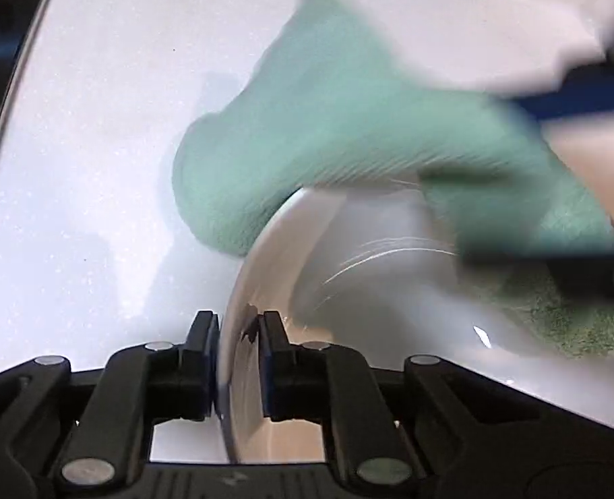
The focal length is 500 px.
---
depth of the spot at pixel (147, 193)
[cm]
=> 21.2 centimetres
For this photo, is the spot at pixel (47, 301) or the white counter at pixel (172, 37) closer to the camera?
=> The spot at pixel (47, 301)
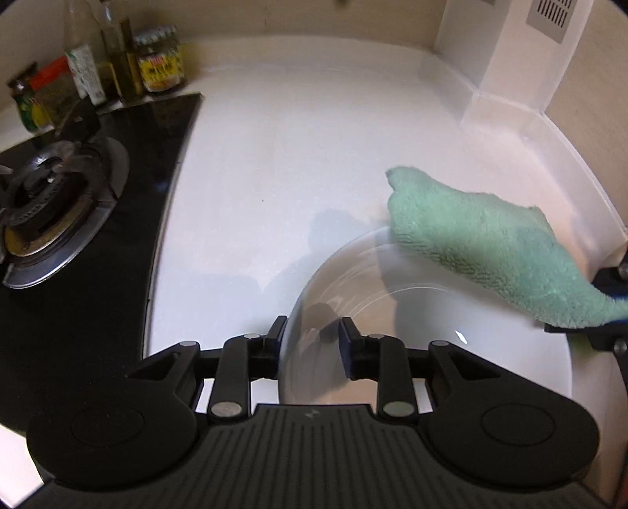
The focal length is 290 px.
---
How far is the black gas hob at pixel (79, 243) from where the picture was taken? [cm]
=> 18.9 centimetres
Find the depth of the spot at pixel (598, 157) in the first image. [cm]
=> 31.9 centimetres
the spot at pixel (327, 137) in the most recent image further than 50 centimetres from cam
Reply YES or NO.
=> NO
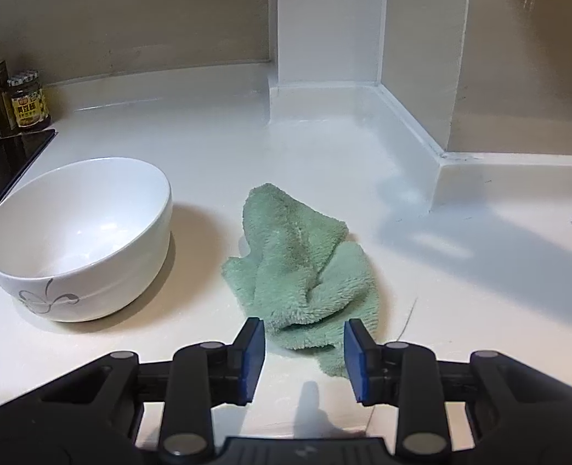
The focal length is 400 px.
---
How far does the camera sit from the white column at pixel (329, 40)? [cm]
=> 49.8 centimetres
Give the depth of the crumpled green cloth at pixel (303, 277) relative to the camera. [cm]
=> 24.5 centimetres
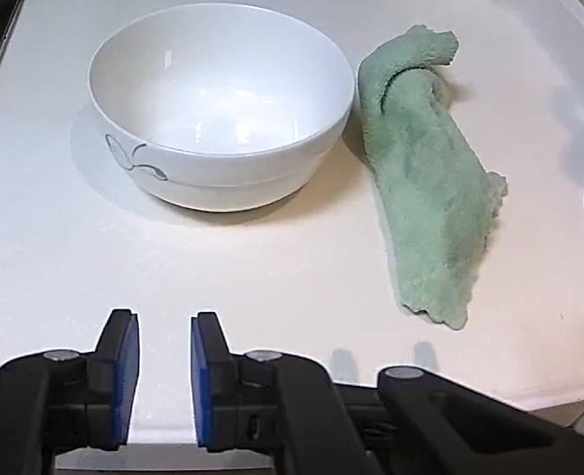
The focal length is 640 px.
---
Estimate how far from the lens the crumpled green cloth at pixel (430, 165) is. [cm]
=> 37.2 centimetres
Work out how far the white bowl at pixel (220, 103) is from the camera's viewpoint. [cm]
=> 42.2 centimetres
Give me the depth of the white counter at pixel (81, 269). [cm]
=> 34.0 centimetres
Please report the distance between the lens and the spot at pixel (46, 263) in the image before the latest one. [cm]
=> 30.8 centimetres
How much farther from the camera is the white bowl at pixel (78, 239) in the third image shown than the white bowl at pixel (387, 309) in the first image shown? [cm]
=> 13.4 centimetres
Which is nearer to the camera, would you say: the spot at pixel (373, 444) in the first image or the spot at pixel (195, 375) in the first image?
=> The spot at pixel (373, 444) in the first image
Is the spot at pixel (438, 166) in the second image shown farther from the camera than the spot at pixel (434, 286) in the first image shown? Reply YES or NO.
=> YES
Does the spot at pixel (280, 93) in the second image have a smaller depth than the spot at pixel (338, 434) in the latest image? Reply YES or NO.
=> NO
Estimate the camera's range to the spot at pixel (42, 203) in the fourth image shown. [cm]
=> 36.8 centimetres
